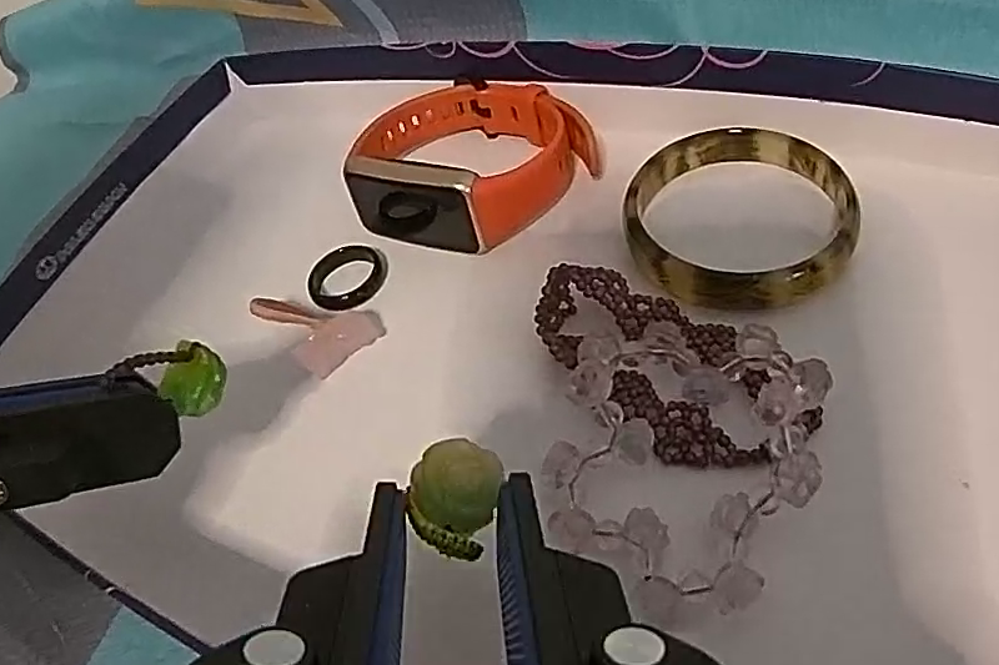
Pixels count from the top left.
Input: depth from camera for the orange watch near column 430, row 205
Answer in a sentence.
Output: I'd say 20.1 centimeters.
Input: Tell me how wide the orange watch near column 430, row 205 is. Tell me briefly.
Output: 6.9 centimeters wide.
